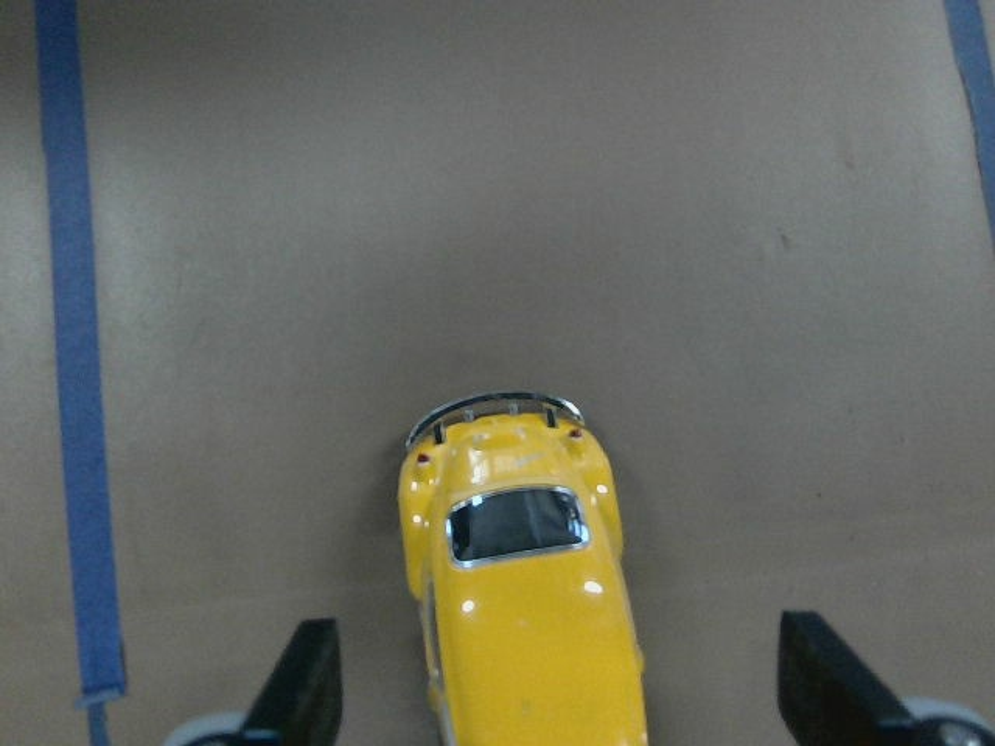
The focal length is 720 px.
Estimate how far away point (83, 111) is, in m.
0.183
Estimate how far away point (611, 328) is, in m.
0.185
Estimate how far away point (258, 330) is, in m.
0.179
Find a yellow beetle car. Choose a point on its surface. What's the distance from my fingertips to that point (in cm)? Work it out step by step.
Where the fingertips would meet: at (553, 633), depth ≈ 16.0 cm
Yellow beetle car: at (506, 490), depth ≈ 14.7 cm
Ahead = object depth − fingertip depth = 14.7 − 16.0 = -1.3 cm
Right of the fingertips ≈ -1.1 cm
Down from the fingertips ≈ -3.4 cm
Distance = √(ahead² + right² + down²) = √((-1.3)² + (-1.1)² + (-3.4)²) = 3.8 cm
